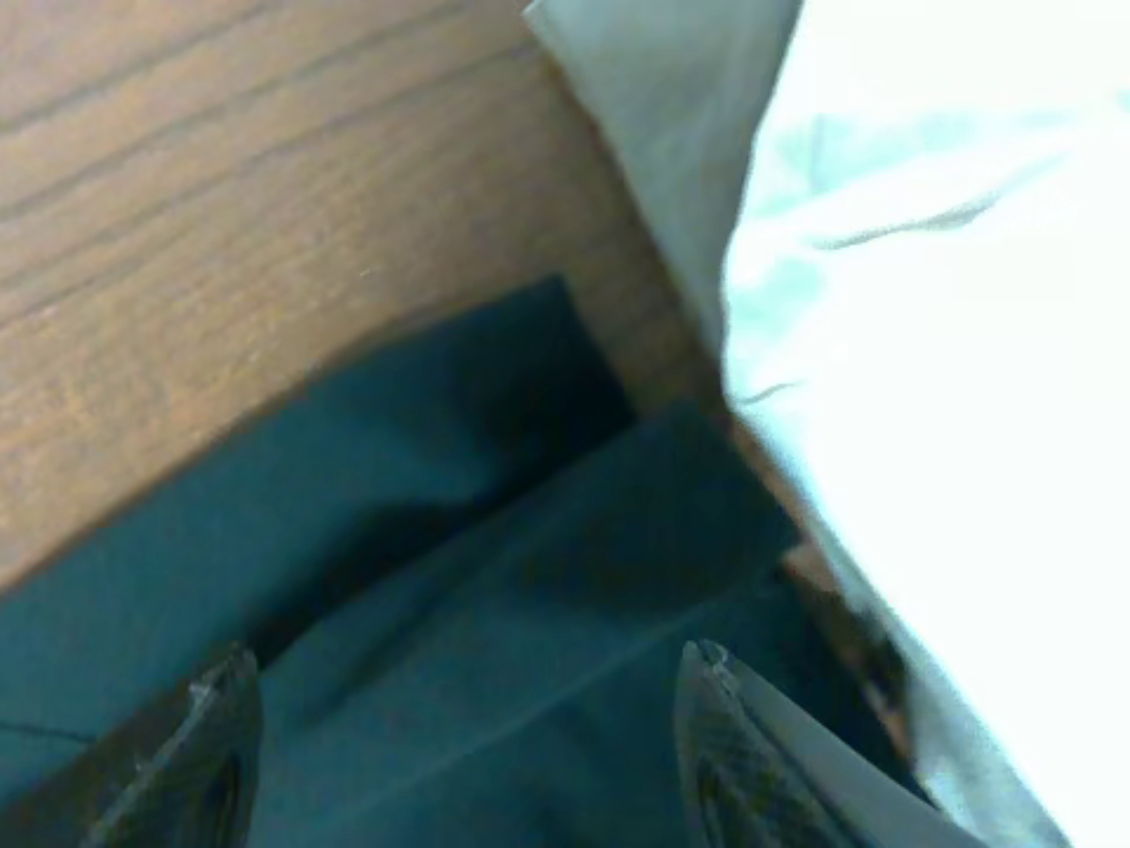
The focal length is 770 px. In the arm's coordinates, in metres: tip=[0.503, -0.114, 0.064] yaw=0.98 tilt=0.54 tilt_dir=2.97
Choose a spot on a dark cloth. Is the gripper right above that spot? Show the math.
Dark cloth: pixel (464, 545)
Where the gripper would land: (542, 606)
Offset right in the picture ≈ -0.018 m
Offset up in the picture ≈ 0.012 m
Picture right, in the arm's axes = (cos(yaw), sin(yaw)) = (cos(0.98), sin(0.98)) = (0.557, 0.830)
Picture up, in the arm's axes = (-sin(yaw), cos(yaw)) = (-0.830, 0.557)
Move = offset right × picture right + offset up × picture up = -0.018 × (0.557, 0.830) + 0.012 × (-0.830, 0.557) = (-0.020, -0.008) m
New position = tip + move = (0.503, -0.114) + (-0.020, -0.008) = (0.483, -0.122) m
Distance to move = √((-0.020)² + (-0.008)²) = 0.022 m
Lined up (within 0.02 m)? 0.022 ≥ 0.02, so no
